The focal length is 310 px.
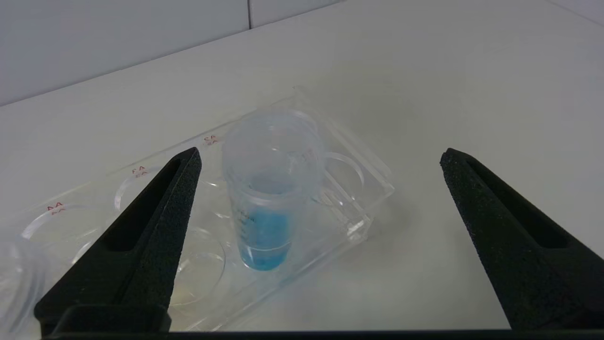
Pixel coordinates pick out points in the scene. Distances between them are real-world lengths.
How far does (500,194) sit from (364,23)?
0.343m

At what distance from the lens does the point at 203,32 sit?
31.7 centimetres

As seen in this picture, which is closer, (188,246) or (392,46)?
(188,246)

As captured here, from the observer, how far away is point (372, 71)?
12.75 inches

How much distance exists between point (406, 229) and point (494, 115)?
169 millimetres

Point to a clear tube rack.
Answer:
(358, 208)

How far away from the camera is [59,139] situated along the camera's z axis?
0.241 metres

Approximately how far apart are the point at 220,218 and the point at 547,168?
278 mm

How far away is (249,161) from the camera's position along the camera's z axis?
241 millimetres

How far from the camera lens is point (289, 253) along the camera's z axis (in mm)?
201

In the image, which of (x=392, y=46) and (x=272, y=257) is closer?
(x=272, y=257)

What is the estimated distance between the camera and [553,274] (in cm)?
6.6

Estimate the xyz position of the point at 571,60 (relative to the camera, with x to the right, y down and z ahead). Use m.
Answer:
(0.330, -0.130, 0.365)

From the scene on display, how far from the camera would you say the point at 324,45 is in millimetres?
343

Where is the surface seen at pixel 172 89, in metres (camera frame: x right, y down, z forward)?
(-0.118, -0.073, 0.283)

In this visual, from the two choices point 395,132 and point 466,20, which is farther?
point 466,20

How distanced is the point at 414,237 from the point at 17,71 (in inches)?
13.30

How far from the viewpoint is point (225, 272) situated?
0.624 feet
